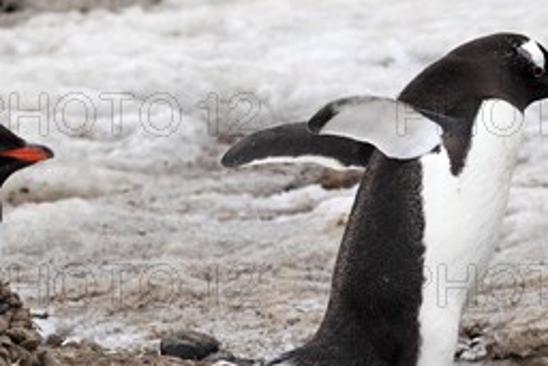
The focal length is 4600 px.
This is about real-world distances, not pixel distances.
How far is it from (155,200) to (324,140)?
4.47 metres

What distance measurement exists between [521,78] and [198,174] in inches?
206

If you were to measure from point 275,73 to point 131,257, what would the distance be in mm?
4473

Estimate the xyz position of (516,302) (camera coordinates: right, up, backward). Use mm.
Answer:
(743, -367, -14105)

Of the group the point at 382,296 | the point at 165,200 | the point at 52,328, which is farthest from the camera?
the point at 165,200

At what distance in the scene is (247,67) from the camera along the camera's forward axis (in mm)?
19673

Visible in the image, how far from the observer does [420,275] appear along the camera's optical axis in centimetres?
1173

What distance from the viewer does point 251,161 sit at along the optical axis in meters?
11.8

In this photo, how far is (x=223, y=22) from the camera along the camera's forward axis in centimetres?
2158

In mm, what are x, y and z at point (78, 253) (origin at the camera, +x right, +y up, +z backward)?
(-647, -234, -15209)

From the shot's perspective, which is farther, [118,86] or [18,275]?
[118,86]

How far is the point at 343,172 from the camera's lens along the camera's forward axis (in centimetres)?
1699

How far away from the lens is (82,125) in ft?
60.1

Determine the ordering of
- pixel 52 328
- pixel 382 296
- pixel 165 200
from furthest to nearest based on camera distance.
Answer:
pixel 165 200, pixel 52 328, pixel 382 296

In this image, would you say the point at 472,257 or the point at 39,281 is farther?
the point at 39,281

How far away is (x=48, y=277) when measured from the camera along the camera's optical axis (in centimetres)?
1482

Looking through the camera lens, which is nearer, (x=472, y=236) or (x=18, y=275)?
(x=472, y=236)

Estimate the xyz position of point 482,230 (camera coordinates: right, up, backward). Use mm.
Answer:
(540, -122, -11920)

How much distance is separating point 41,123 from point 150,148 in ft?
2.61

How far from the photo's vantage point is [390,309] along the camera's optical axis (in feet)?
38.5

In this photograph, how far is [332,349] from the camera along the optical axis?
455 inches

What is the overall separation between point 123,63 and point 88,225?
429cm

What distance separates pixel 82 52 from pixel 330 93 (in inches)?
78.2
